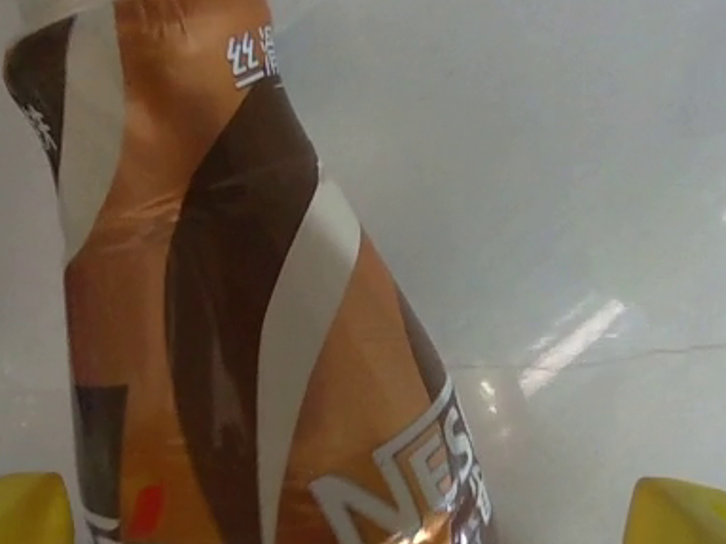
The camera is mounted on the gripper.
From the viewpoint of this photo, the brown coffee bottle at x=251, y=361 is 7.5 cm away.
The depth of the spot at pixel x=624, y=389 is 13.3 cm.
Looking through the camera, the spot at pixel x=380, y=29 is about 11.5 cm away.
